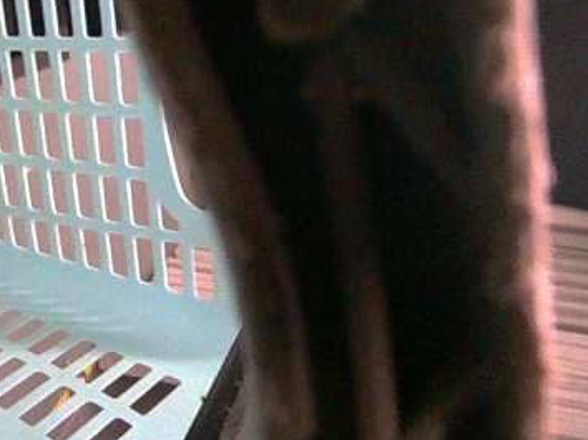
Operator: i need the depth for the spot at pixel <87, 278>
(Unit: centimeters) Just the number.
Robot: 31.9
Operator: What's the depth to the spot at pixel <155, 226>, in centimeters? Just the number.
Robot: 30.0
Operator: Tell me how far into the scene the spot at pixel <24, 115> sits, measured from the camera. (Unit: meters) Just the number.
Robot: 0.337
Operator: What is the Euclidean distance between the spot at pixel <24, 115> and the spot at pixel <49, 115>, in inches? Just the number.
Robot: 1.7
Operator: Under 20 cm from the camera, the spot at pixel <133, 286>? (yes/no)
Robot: no
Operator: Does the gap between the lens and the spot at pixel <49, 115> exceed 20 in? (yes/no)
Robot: no
